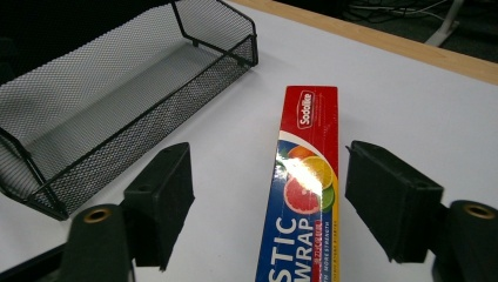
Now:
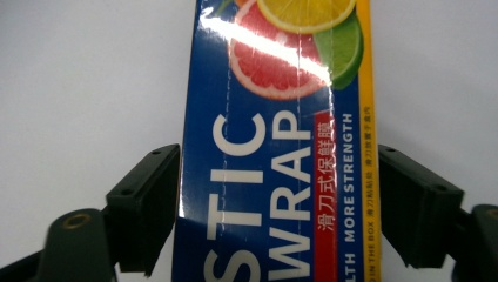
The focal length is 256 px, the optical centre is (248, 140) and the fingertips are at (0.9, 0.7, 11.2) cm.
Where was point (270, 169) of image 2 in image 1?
[297, 239]
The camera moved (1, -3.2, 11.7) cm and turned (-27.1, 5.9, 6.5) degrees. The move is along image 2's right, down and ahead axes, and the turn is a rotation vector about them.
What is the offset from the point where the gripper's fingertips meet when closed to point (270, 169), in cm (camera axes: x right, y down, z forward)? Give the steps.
Match in image 1: (297, 239)
Lens distortion: small
With the camera's turn undone = (297, 239) rotated by (27.1, -5.9, -6.5) degrees = (271, 109)
Shift in y = 109 − 169 = -60 px
Pixels from centre = 109 − 140 = -31 px
Depth = (focal length × move down − pixels from centre × move ahead) / shift = (256 × (-3.2) − (-31) × 11.7) / (-60) = (-819.2 − (-362.7)) / (-60) = -456.5 / (-60) = 7.6 cm
Right of the camera = (x − centre x) × depth / focal length = (270 − 248) × 7.6 / 256 = 0.7 cm
Down from the camera = (y − centre y) × depth / focal length = (169 − 140) × 7.6 / 256 = 0.9 cm
From the fingertips = (right, down, depth) − fingertips = (0.7, 0.9, 7.6) − (0.9, 0.7, 11.2) = (-0.2, 0.2, -3.6) cm
If I closed now, would that point be between the fingertips? maybe
